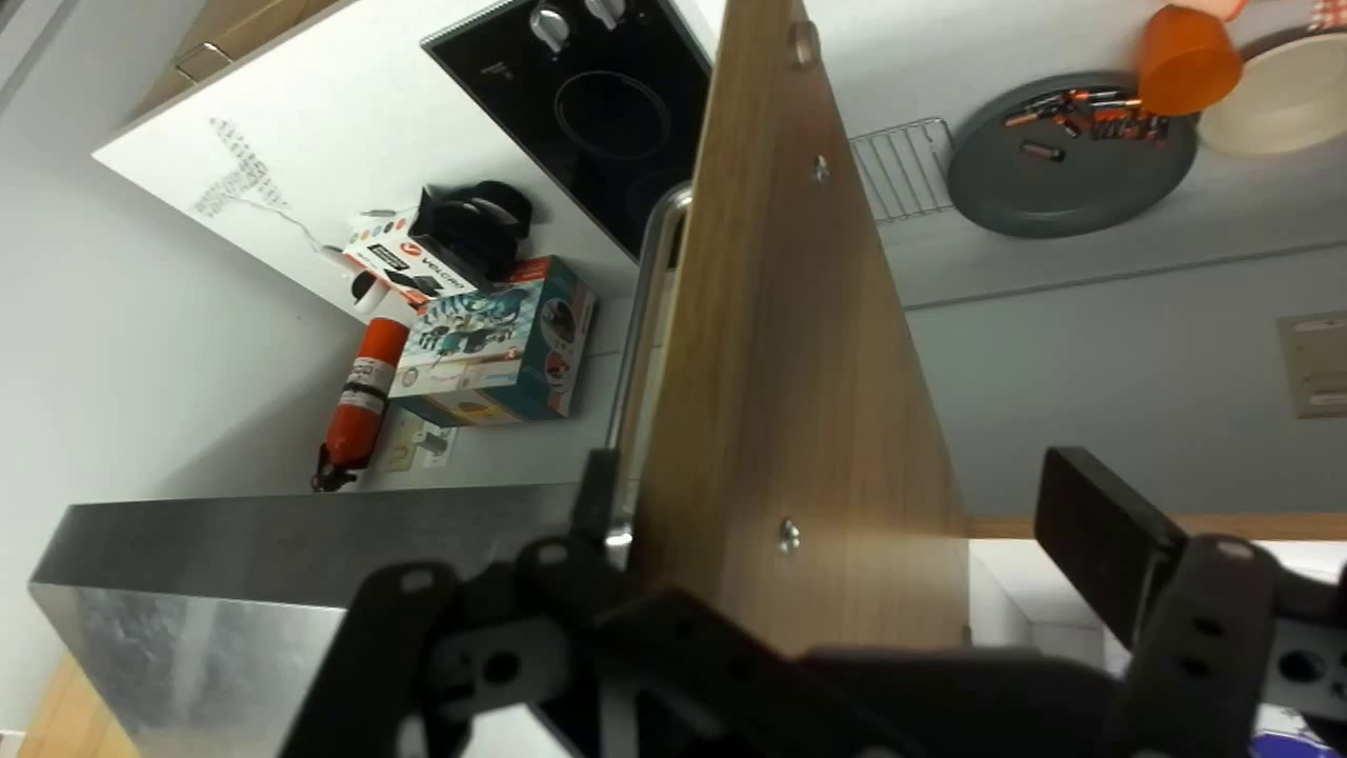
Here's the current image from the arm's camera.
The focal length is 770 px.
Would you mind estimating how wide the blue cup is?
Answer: can't see any blue cup
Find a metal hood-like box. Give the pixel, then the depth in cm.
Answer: (315, 542), 55.2 cm
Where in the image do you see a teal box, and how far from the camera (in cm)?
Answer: (494, 346), 125.4 cm
